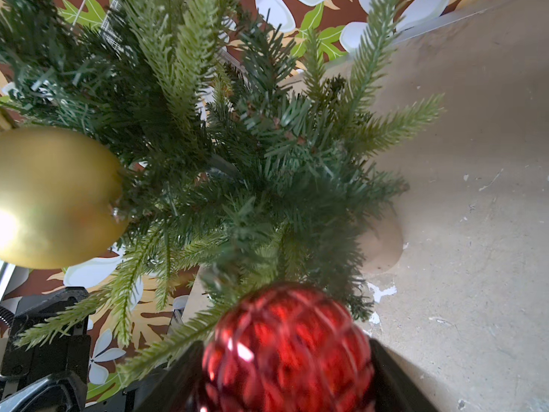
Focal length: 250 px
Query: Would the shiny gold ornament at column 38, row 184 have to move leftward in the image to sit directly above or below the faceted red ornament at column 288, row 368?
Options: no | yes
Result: no
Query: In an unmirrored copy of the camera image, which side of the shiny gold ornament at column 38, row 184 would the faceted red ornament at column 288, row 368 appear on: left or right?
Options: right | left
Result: right
